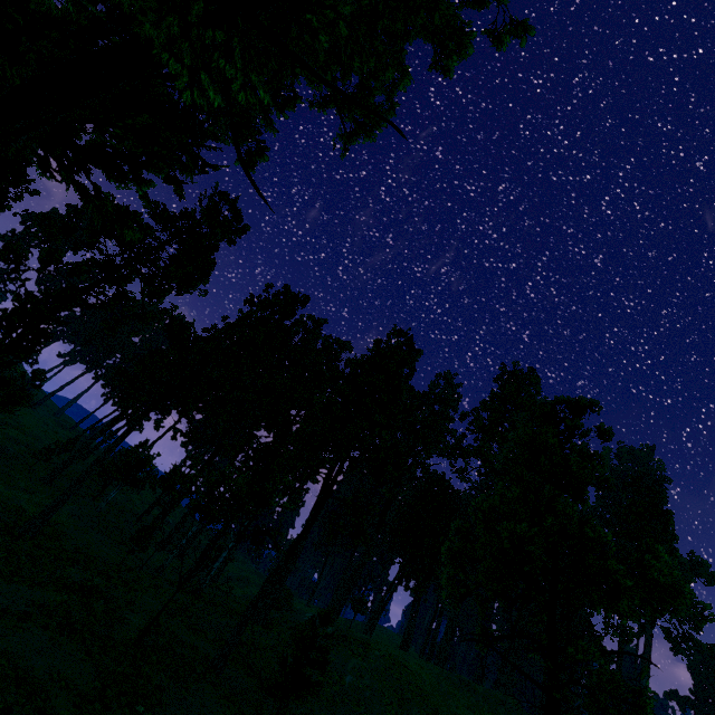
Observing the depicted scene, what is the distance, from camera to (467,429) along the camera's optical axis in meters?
54.6

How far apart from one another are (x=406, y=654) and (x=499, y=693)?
9.19 m

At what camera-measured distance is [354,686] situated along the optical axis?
81.6 ft

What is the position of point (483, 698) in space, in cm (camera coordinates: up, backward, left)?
(-3033, -3177, -1117)

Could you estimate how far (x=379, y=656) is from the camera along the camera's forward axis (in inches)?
1126

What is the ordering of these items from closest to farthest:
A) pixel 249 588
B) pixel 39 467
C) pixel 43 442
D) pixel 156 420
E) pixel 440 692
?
pixel 440 692 < pixel 39 467 < pixel 43 442 < pixel 249 588 < pixel 156 420

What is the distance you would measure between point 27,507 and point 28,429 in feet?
98.1

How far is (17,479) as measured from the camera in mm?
34812

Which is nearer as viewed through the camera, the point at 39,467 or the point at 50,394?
the point at 39,467

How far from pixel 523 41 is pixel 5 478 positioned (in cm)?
5143

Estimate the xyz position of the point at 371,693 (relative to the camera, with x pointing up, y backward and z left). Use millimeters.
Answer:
(-23389, -24906, -973)

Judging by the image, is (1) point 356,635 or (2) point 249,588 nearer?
(1) point 356,635

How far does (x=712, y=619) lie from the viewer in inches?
473

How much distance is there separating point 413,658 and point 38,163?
47.3 meters

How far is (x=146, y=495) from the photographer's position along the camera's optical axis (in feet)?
239

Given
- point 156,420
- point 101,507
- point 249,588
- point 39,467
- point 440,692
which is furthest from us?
point 156,420

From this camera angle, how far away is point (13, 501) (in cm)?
2792

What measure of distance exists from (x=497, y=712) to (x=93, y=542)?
124ft

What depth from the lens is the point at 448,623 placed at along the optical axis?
38656 mm

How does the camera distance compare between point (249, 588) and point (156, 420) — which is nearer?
point (249, 588)

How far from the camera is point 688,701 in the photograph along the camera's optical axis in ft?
241

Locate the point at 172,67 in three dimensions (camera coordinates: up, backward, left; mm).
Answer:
(7850, -9680, 5006)

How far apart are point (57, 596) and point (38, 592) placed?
80 cm
